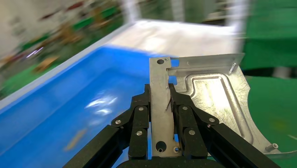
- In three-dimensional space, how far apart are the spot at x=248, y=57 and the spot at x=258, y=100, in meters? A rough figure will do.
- 0.73 m.
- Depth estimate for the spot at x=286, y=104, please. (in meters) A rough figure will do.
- 0.59 m.
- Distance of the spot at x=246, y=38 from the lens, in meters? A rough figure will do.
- 1.14 m.
